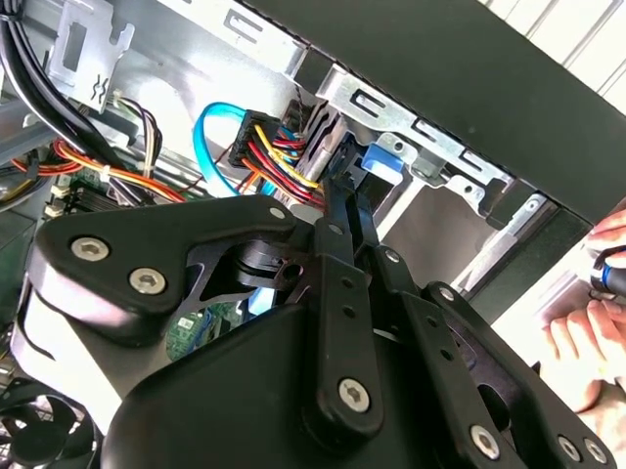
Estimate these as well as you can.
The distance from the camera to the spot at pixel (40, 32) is 25.9 centimeters.
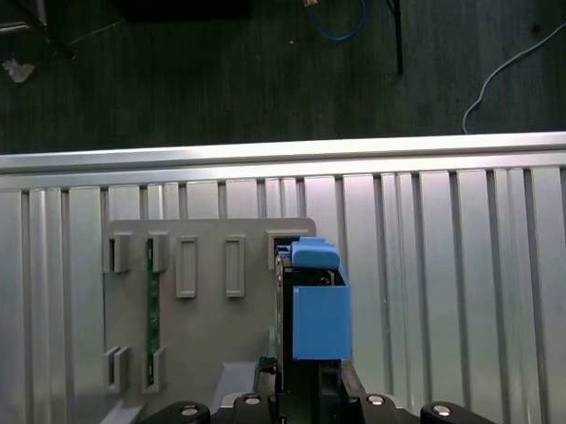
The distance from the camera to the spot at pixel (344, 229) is 37.2 centimeters.
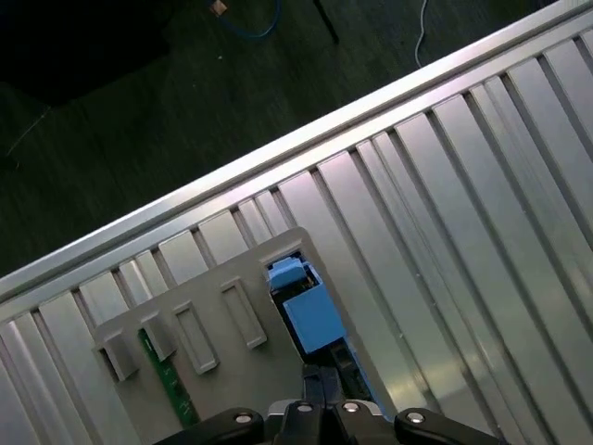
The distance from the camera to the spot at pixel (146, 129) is 115.1 centimeters.
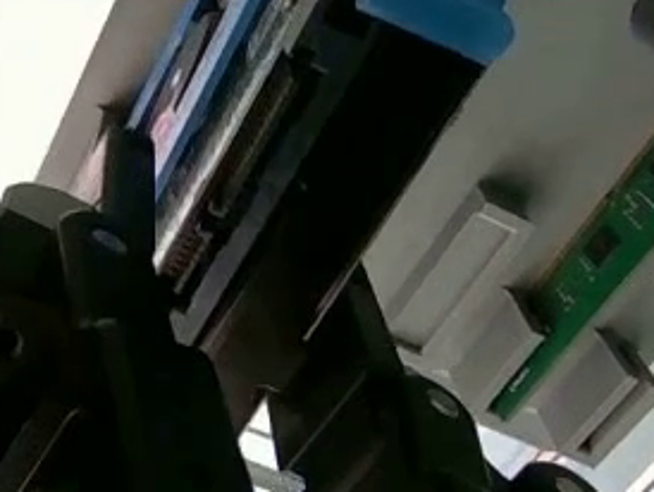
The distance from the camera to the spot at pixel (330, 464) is 12.7 centimeters.
